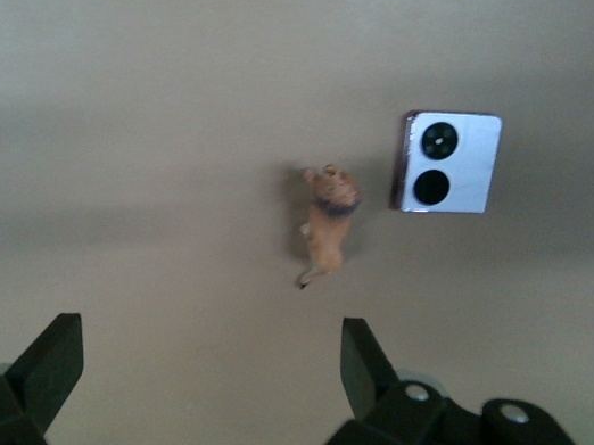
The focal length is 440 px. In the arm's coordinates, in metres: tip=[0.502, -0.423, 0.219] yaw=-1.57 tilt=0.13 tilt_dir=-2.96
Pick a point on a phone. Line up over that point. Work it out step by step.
Phone: pixel (447, 149)
Spot straight below the gripper: (221, 192)
Gap right in the picture ≈ 0.185 m
Gap up in the picture ≈ 0.037 m
Picture right, in the arm's axes = (cos(yaw), sin(yaw)) = (cos(-1.57), sin(-1.57)) = (0.001, -1.000)
Picture up, in the arm's axes = (-sin(yaw), cos(yaw)) = (1.000, 0.001)
Move = gap right × picture right + gap up × picture up = 0.185 × (0.001, -1.000) + 0.037 × (1.000, 0.001) = (0.037, -0.185) m
Goal = tip + move = (0.502, -0.423) + (0.037, -0.185) = (0.539, -0.608) m
Distance to move = √(0.037² + (-0.185)²) = 0.189 m
Lined up already (within 0.02 m)? 0.189 ≥ 0.02, so no
